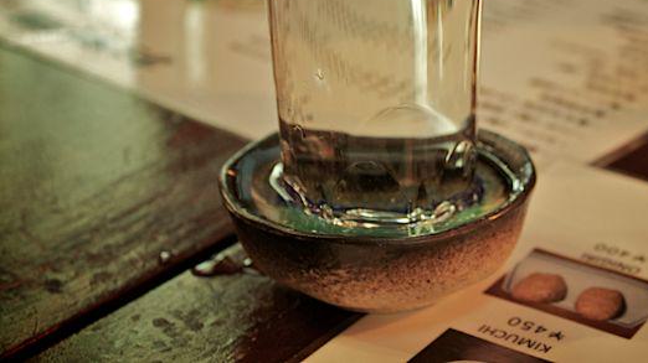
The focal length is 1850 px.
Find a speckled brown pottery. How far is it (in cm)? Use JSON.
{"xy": [374, 255], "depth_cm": 48.6}
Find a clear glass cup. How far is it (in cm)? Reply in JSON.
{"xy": [376, 58], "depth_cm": 49.5}
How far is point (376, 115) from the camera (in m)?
0.498
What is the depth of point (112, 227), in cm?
57.1
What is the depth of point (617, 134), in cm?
64.5
